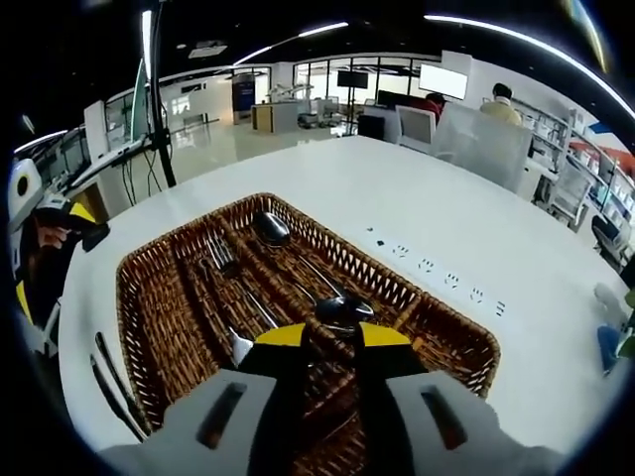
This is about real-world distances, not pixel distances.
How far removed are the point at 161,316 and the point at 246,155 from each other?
3.419 m

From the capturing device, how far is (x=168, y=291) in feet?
0.652

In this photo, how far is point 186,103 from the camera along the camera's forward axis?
3837 mm

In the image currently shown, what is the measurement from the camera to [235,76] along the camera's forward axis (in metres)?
4.229

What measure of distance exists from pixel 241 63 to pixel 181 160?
3.535 metres

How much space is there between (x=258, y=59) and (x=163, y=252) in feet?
21.892

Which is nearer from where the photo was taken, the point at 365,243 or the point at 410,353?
the point at 410,353

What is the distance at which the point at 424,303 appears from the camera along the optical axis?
0.525ft

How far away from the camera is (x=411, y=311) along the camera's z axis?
0.152 meters

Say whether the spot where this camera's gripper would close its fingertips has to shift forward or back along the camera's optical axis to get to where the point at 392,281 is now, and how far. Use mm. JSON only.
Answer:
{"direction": "forward", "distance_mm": 54}

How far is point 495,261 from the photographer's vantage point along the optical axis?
26.2 cm

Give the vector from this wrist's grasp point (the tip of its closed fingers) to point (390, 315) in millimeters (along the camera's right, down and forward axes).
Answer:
(51, 29, 63)

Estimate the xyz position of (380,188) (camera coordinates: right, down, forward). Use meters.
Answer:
(0.114, -0.092, 0.442)

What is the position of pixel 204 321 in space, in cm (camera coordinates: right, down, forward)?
(-12.8, 9.4, 17.6)

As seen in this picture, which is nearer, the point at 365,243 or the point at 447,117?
the point at 365,243

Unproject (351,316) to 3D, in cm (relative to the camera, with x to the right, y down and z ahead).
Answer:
(2.2, 8.0, 18.3)

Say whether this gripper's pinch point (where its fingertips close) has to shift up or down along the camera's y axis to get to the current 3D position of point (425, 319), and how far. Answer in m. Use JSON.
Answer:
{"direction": "down", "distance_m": 0.027}

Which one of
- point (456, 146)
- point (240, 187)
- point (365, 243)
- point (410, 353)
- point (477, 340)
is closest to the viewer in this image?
point (410, 353)

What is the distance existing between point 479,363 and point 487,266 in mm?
185

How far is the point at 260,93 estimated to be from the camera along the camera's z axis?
198.17 inches

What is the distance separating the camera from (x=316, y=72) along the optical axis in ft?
15.748

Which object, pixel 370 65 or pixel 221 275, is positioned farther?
pixel 370 65

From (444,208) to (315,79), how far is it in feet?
20.630

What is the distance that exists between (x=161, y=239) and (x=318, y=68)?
21.196 feet

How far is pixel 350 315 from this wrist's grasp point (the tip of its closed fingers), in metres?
0.061

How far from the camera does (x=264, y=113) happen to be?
4.043 m

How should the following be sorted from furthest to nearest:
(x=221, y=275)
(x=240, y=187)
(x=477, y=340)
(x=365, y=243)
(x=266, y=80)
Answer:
(x=266, y=80) > (x=240, y=187) > (x=365, y=243) > (x=221, y=275) > (x=477, y=340)
